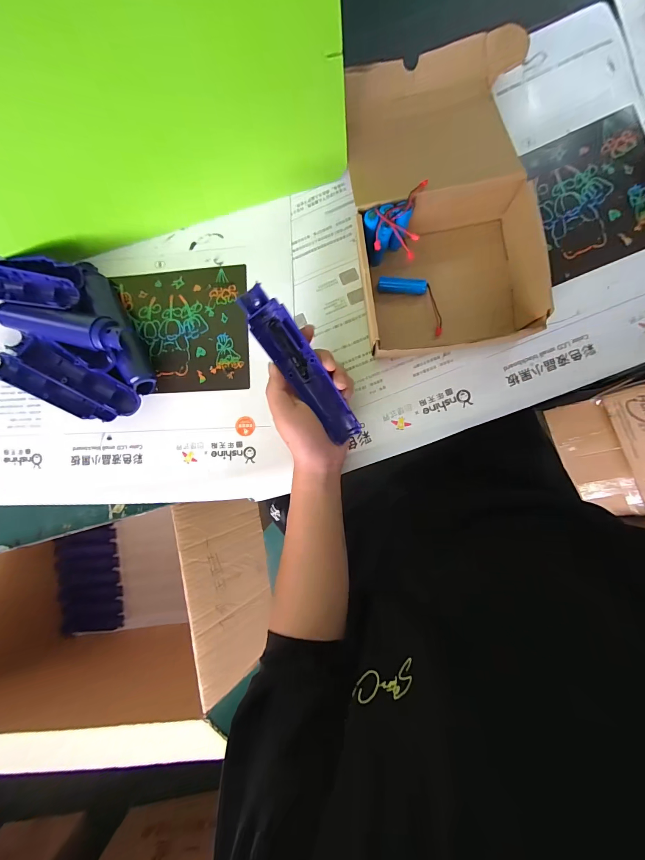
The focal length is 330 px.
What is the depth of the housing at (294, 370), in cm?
32.5
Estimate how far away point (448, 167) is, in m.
0.312
